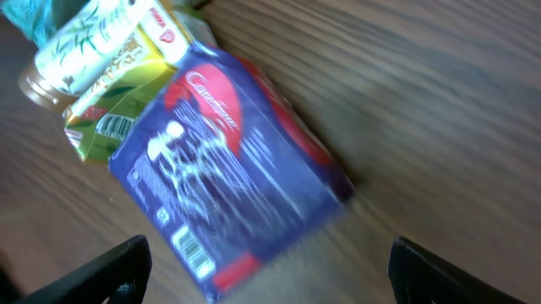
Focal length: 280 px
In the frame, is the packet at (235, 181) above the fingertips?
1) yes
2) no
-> 1)
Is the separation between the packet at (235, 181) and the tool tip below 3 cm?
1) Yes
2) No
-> 2)
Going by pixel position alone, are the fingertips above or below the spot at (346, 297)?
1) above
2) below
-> 1)
